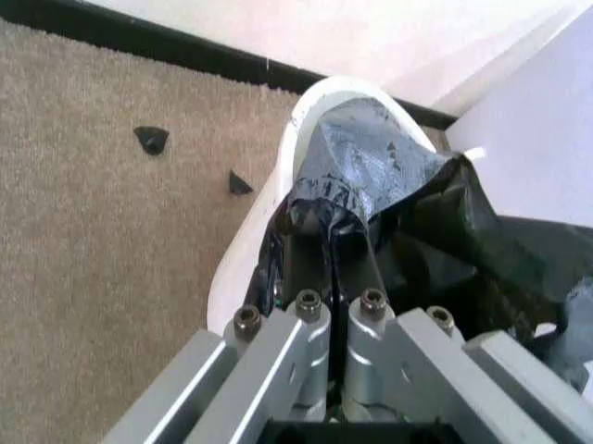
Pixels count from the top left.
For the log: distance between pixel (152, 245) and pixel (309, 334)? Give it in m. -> 0.384 metres.
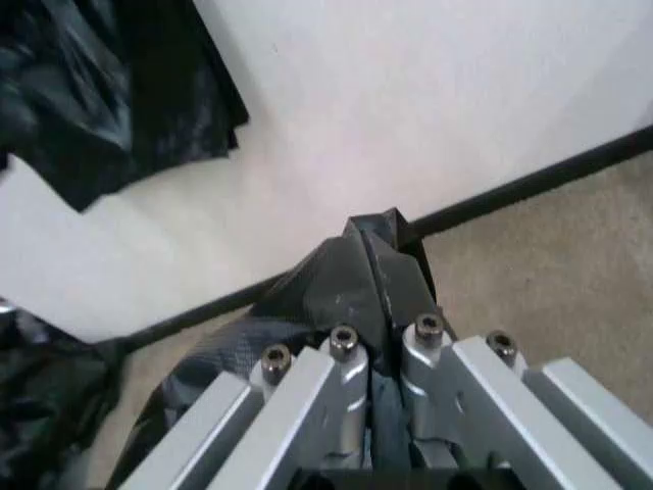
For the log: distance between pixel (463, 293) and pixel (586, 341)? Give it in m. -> 0.207 metres.
